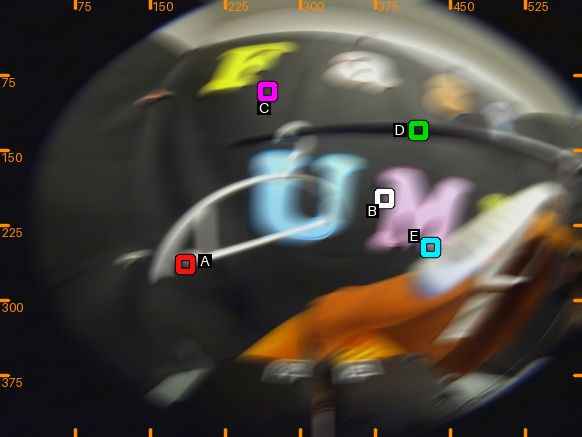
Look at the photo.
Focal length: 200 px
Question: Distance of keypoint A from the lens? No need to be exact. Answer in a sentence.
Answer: From the viewpoint of this photo, keypoint A is 0.69 m away.

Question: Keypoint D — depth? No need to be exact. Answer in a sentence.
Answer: From the look of it, keypoint D is 0.16 m from the camera.

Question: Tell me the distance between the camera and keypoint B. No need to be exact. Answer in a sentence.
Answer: The estimated depth of keypoint B from the camera is 0.58 m.

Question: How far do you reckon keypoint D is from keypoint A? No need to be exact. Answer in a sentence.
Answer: The direct distance between keypoint D and keypoint A works out to 0.84 m.

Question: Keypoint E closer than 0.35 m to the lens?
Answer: nope

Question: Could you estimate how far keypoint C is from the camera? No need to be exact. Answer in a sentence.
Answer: The z-distance from the camera to keypoint C is 0.55 m.

